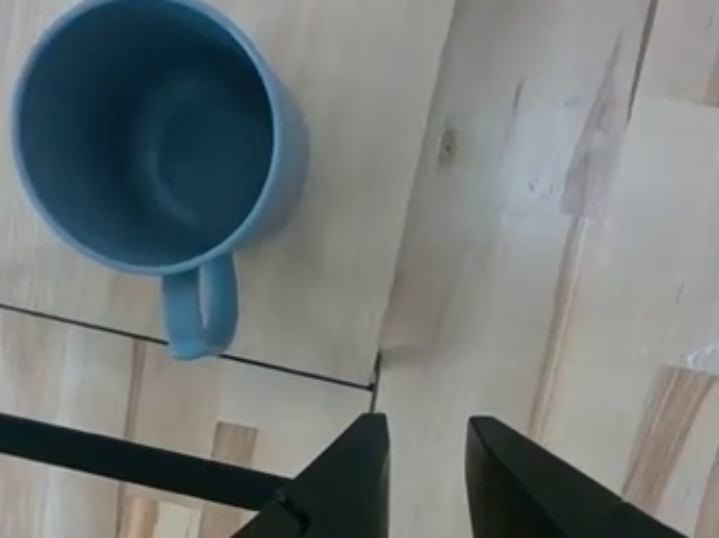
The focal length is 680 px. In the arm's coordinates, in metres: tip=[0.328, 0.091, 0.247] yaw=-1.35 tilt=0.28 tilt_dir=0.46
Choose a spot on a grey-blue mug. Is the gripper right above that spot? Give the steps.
Grey-blue mug: pixel (159, 124)
Where the gripper would land: (420, 325)
Error right in the picture ≈ -0.114 m
Error up in the picture ≈ 0.093 m
Picture right, in the arm's axes = (cos(yaw), sin(yaw)) = (cos(-1.35), sin(-1.35)) = (0.219, -0.976)
Picture up, in the arm's axes = (-sin(yaw), cos(yaw)) = (0.976, 0.219)
Move = error right · picture right + error up · picture up = -0.114 · (0.219, -0.976) + 0.093 · (0.976, 0.219) = (0.066, 0.132) m
Goal = tip + move = (0.328, 0.091) + (0.066, 0.132) = (0.394, 0.223) m
Distance to move = √(0.066² + 0.132²) = 0.148 m
Lined up (within 0.02 m)? 0.148 ≥ 0.02, so no
